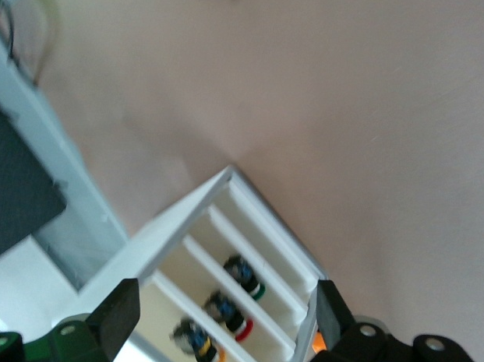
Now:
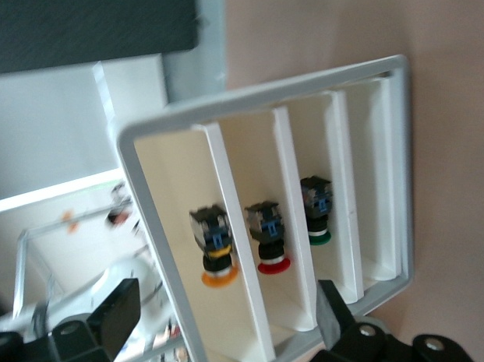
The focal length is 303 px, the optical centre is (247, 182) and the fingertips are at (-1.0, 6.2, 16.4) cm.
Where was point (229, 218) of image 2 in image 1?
[198, 319]
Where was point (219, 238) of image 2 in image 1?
[199, 338]
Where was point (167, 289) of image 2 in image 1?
out of view
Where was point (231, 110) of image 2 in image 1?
[161, 257]
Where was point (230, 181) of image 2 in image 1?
[185, 297]
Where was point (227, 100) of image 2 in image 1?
[156, 254]
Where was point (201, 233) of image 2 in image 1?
[186, 343]
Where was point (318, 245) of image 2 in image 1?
[261, 297]
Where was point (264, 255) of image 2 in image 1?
[233, 328]
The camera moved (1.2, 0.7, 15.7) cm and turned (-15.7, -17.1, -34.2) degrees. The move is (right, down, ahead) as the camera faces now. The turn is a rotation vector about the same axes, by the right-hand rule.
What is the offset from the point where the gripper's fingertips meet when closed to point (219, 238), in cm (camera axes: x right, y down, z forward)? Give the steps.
In image 1: (199, 338)
Lens distortion: small, but there's too little parallax to triangulate reliably
Depth ≈ 29.1 cm
Right of the camera = (x - centre x) · depth / focal length = (219 - 247) · 29.1 / 303 = -2.7 cm
Down from the camera = (y - centre y) · depth / focal length = (238 - 182) · 29.1 / 303 = 5.4 cm
From the fingertips = (right, down, depth) - fingertips = (-2.7, 5.4, 29.1) - (-1.0, 6.2, 16.4) = (-1.7, -0.8, 12.7) cm
Between the fingers? no
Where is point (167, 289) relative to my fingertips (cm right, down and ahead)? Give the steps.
In image 1: out of view, so can't triangulate
Depth ≈ 24.5 cm
Right of the camera = (x - centre x) · depth / focal length = (167 - 247) · 24.5 / 303 = -6.5 cm
Down from the camera = (y - centre y) · depth / focal length = (289 - 182) · 24.5 / 303 = 8.7 cm
From the fingertips = (right, down, depth) - fingertips = (-6.5, 8.7, 24.5) - (-1.0, 6.2, 16.4) = (-5.5, 2.5, 8.1) cm
Between the fingers? no
